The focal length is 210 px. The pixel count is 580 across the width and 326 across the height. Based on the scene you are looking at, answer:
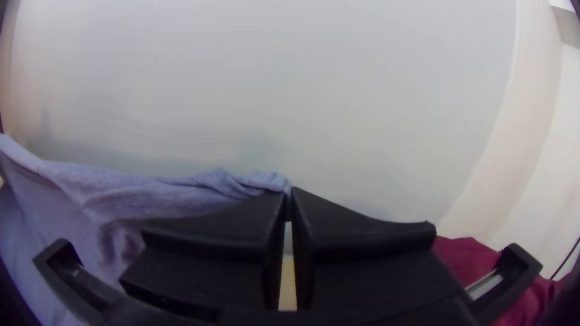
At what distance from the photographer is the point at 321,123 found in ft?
1.131

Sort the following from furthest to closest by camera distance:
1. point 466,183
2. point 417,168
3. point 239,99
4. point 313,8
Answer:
point 466,183 > point 417,168 > point 239,99 > point 313,8

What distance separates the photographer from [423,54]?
0.300 meters

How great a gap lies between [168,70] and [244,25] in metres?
0.143

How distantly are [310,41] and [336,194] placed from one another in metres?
0.299

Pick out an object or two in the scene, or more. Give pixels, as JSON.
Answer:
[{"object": "t-shirt", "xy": [151, 195]}]

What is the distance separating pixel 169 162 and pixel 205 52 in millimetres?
217

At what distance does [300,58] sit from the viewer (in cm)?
29.8

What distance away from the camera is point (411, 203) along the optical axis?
456mm

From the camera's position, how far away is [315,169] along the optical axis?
0.382m

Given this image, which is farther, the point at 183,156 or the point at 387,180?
the point at 387,180

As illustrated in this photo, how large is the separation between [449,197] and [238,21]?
70.1cm

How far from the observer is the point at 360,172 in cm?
39.5

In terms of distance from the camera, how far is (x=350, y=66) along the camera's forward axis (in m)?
0.308

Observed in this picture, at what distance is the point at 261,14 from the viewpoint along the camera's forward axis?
26.6cm

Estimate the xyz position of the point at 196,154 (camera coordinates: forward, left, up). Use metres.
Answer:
(0.350, 0.170, -0.030)

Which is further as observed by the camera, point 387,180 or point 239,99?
point 387,180

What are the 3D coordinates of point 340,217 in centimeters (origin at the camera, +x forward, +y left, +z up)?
(5.7, -1.5, -2.3)
